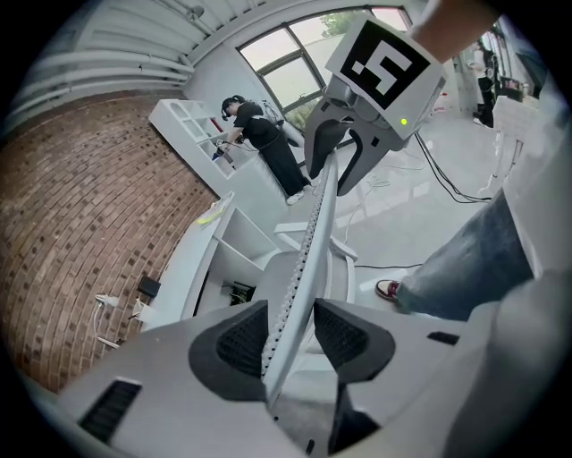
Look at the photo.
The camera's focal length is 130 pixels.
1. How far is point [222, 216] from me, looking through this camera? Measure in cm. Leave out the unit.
76.1
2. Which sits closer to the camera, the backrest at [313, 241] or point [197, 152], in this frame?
backrest at [313, 241]
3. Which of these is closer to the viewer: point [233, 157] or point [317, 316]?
point [317, 316]
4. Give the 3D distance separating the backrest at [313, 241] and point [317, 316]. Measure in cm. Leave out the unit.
6.4
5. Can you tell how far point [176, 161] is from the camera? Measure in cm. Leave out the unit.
112.1
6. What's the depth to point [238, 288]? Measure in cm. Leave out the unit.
118.8
